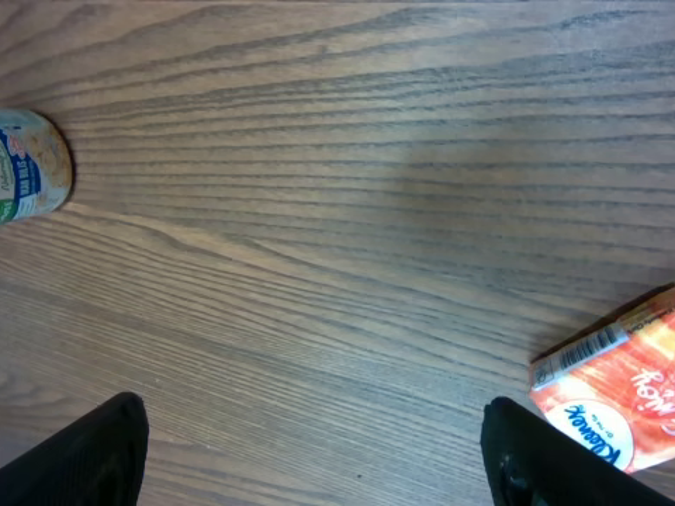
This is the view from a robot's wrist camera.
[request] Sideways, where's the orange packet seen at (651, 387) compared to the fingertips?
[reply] right: 5.3 in
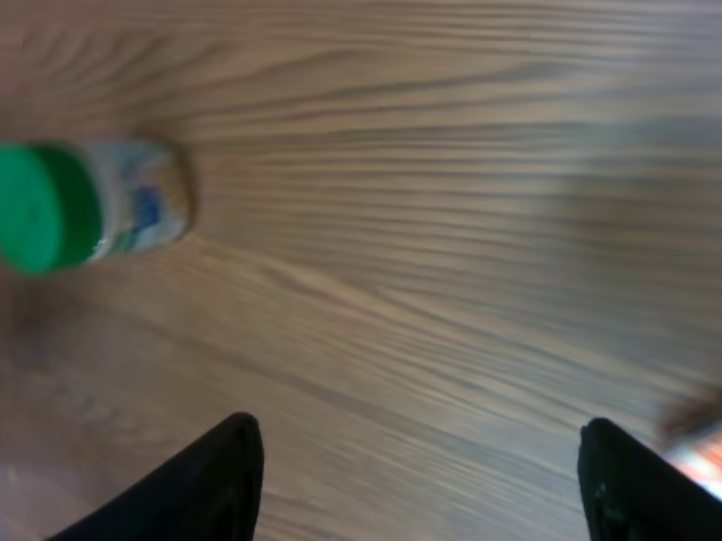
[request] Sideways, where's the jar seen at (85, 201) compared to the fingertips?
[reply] left: 6.7 in
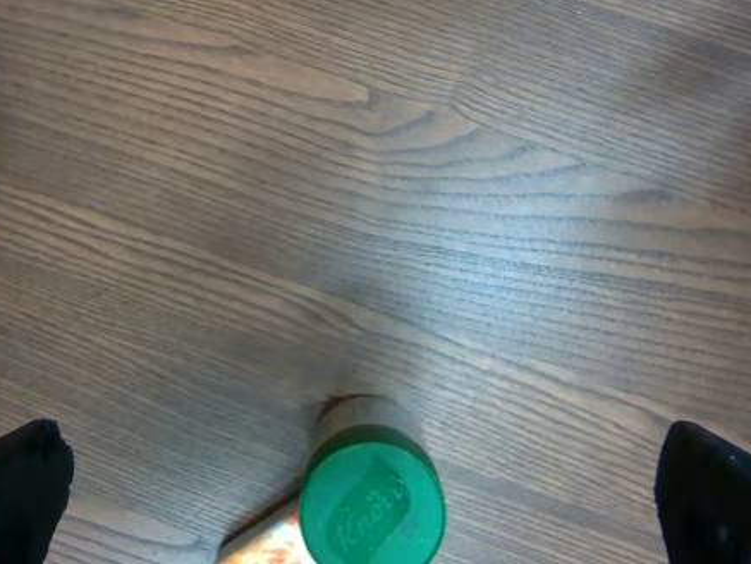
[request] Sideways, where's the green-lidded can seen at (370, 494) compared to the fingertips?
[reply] right: 0.5 in
